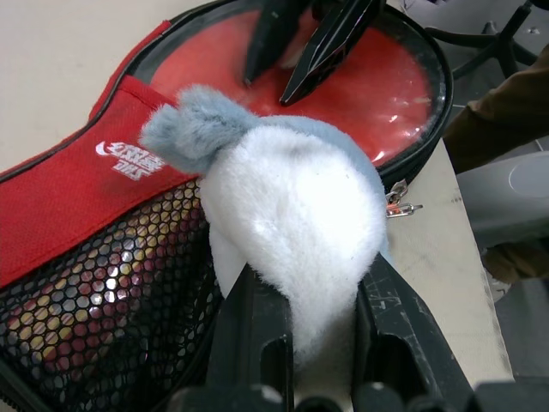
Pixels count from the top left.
Of point [459, 242] and point [331, 277], is the latter farther from the camera?
1: Yes 2: No
2
How much distance separates the camera from point [123, 241]?
1: 2.6 inches 2: 4.6 inches
2
Is it the case that point [294, 224] is closer to the camera than point [426, 136]?
1: Yes 2: No
1
Range to point [307, 312]?
1: 2.5 inches 2: 0.8 inches 3: 0.4 inches 4: 1.4 inches
1
Judge whether point [117, 118] lies more than 4 inches away from the camera.
1: No 2: Yes
2
What is the Euclidean distance between point [331, 277] and point [294, 224]?
0.5 inches
